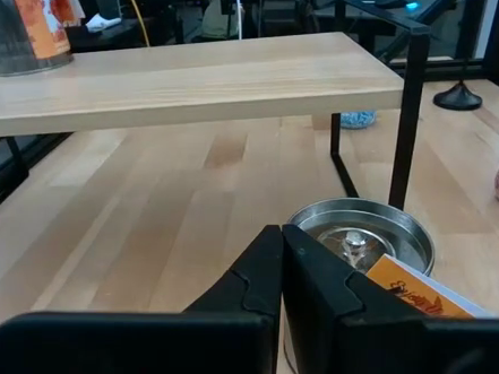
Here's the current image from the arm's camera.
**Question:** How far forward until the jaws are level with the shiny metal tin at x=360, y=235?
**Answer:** Roughly 3.4 in

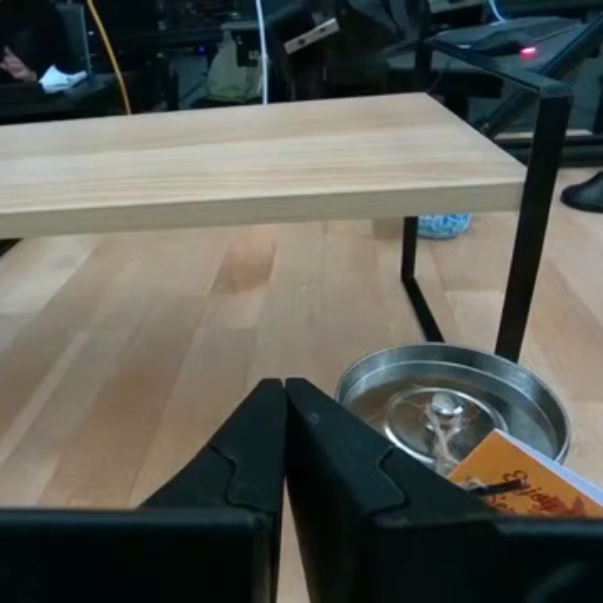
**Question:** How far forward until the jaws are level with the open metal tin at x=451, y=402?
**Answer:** Roughly 3.2 in

